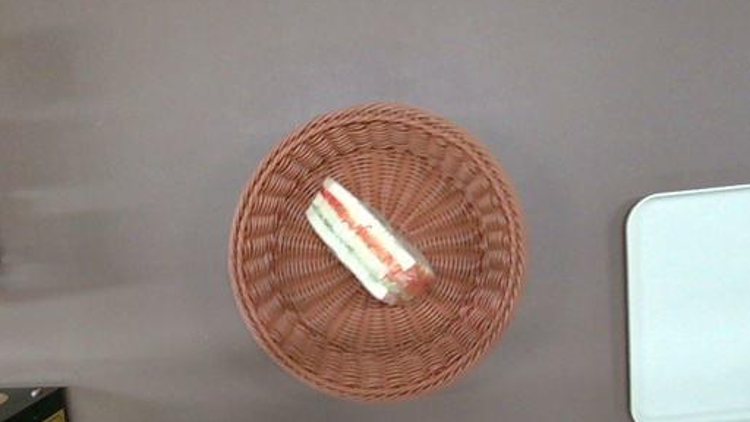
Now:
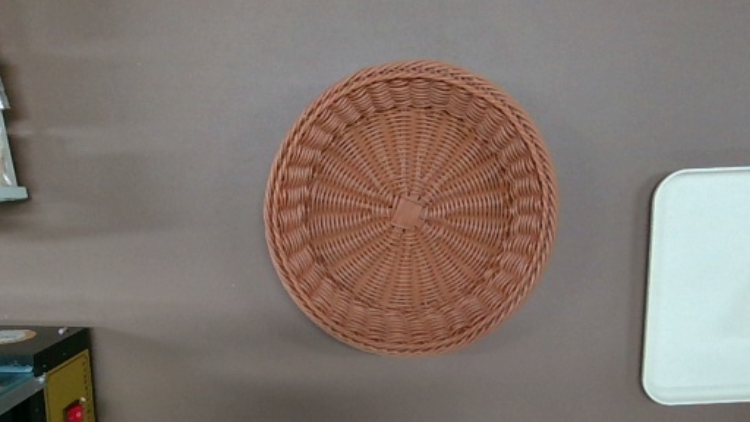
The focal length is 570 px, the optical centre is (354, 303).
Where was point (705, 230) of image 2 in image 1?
[683, 254]
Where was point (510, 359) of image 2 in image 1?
[493, 396]
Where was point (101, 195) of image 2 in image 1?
[69, 254]
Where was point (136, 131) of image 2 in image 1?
[101, 188]
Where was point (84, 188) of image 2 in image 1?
[52, 248]
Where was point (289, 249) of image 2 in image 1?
[257, 299]
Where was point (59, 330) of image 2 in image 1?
[32, 392]
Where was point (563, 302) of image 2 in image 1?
[543, 335]
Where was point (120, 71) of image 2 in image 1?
[82, 130]
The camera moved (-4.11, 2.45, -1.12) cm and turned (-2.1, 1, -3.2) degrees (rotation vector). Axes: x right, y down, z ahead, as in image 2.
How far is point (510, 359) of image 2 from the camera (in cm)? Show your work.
In image 1: (493, 396)
Lens distortion: small
Corrected for the turn = (493, 396) rotated by (2.1, -1, 3.2) degrees = (477, 382)
Shift in x = 477 - 510 = -33 px
Pixels from centre = 477 - 354 = 123 px
Depth = (focal length · move right - pixels from centre · move ahead) / shift = (570 · (-4.11) - 123 · (-1.12)) / (-33) = (-2342.7 - (-137.76)) / (-33) = -2204.94 / (-33) = 66.8 cm
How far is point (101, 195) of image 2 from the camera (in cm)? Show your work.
In image 1: (69, 254)
Lens distortion: small
Corrected for the turn = (69, 254) rotated by (2.1, -1, 3.2) degrees = (59, 216)
Shift in x = 59 - 101 = -42 px
Pixels from centre = 59 - 354 = -295 px
Depth = (focal length · move right - pixels from centre · move ahead) / shift = (570 · (-4.11) - (-295) · (-1.12)) / (-42) = (-2342.7 - 330.4) / (-42) = -2673.1 / (-42) = 63.6 cm
